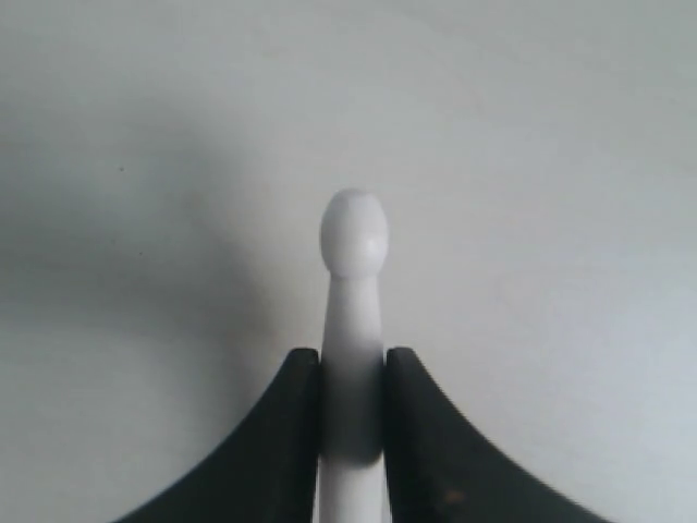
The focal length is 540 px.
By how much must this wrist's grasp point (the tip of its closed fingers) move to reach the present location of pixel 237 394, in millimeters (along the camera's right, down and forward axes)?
(-32, 9, 28)

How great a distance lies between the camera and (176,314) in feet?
0.48

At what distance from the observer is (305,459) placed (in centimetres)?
8.6

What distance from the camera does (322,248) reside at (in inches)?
4.56

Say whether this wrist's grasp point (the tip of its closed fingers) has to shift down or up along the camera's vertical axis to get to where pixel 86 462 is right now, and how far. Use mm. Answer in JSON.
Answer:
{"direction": "down", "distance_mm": 26}

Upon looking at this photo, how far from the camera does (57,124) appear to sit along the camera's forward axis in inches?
5.49

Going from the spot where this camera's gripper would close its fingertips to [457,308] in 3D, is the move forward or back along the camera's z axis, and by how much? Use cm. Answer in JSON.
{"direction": "forward", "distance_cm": 3.0}

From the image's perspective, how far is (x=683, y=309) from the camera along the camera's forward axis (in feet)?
0.51

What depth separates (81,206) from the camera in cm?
14.1

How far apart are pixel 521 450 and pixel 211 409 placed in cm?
8.9

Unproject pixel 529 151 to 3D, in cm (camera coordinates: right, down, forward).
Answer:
(5.0, -2.4, 14.8)

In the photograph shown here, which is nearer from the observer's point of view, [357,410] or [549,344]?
[357,410]

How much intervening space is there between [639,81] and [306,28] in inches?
3.60

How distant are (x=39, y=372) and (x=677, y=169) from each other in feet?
0.60

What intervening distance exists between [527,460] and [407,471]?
0.291 feet

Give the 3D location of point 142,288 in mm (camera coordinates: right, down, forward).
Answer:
(-55, 13, 144)

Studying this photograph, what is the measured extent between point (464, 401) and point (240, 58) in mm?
112

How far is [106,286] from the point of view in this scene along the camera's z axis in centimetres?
14.4

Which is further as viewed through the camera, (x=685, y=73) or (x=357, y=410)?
(x=685, y=73)

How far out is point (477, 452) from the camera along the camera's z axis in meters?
0.08

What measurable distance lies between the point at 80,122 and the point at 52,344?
0.06 metres

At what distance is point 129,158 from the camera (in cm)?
14.1

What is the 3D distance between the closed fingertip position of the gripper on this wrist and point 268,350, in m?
0.04

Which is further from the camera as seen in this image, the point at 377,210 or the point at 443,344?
the point at 443,344

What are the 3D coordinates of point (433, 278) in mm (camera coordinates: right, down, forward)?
(24, 10, 149)
